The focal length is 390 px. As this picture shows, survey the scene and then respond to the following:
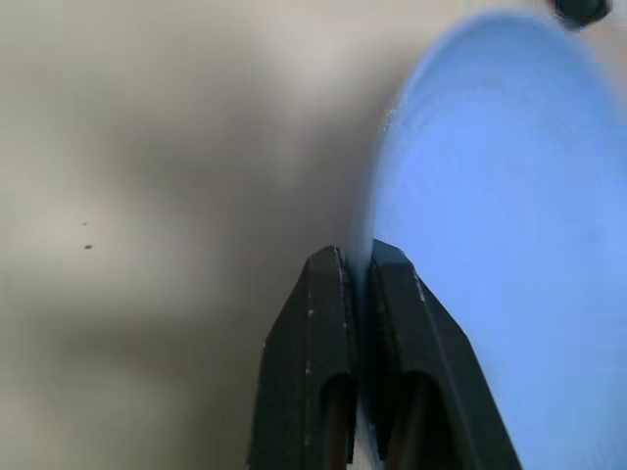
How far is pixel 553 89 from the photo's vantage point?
16.1 centimetres

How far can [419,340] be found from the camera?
0.064 metres

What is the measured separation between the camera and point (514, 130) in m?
0.151

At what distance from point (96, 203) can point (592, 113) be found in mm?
205

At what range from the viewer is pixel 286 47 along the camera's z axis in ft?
0.439

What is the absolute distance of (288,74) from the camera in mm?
132

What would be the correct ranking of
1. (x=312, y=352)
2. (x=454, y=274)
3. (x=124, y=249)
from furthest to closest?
1. (x=454, y=274)
2. (x=124, y=249)
3. (x=312, y=352)

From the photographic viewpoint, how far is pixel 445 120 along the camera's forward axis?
0.130 meters

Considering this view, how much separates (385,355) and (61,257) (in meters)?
0.076

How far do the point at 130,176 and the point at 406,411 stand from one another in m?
0.084

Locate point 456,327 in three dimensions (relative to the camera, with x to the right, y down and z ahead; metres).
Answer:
(0.026, 0.016, 0.068)

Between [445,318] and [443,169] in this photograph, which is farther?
[443,169]

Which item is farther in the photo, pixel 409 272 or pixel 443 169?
pixel 443 169

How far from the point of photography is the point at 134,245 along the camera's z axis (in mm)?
97

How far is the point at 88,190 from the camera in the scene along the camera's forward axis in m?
0.094

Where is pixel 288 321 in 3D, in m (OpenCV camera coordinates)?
(-0.003, 0.015, 0.066)

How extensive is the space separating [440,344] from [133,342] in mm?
69

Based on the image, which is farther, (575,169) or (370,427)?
(575,169)

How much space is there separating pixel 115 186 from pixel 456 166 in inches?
4.18

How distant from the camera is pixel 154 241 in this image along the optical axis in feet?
0.325

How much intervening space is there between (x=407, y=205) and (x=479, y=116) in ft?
0.174

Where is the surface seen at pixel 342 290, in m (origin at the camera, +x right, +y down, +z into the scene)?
(0.006, 0.010, 0.071)

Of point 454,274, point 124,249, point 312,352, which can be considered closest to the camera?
point 312,352
